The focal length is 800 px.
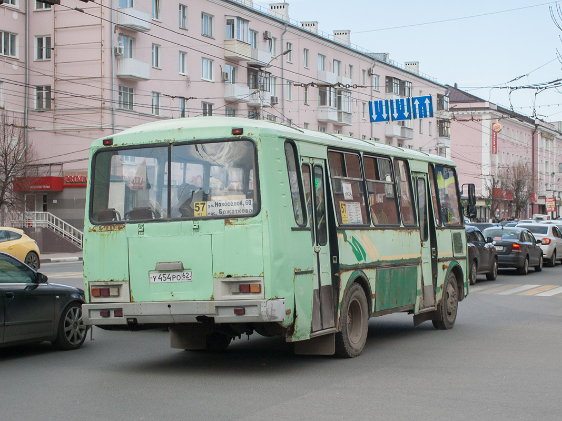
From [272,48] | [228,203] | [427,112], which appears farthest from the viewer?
[272,48]

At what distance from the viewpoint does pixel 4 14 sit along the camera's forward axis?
145 ft

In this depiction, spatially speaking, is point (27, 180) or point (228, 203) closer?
point (228, 203)

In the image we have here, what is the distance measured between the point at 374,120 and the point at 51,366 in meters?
28.7

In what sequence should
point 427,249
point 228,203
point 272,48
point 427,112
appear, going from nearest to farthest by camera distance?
point 228,203 → point 427,249 → point 427,112 → point 272,48

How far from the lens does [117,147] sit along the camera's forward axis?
9162mm

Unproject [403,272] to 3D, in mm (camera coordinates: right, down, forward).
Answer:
(1770, 892, 11517)

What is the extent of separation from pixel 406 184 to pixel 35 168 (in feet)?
118

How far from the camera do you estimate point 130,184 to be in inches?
356

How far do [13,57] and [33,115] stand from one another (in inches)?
133

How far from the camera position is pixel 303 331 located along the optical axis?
8.64 metres

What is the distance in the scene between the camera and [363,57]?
68884 mm

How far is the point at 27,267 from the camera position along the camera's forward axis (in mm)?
10297

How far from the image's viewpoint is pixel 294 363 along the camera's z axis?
954 centimetres

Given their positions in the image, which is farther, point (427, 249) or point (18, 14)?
point (18, 14)

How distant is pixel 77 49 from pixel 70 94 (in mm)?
2495

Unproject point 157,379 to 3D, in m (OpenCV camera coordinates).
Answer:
(-1.32, 1.81, 8.53)

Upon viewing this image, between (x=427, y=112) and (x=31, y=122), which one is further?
(x=31, y=122)

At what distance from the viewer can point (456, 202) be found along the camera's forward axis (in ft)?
46.2

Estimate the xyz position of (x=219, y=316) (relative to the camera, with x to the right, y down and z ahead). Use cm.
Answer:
(-64, 110, 824)

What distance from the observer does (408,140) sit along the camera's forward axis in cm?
7750

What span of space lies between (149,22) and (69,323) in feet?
117

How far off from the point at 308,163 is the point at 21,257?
19698 millimetres
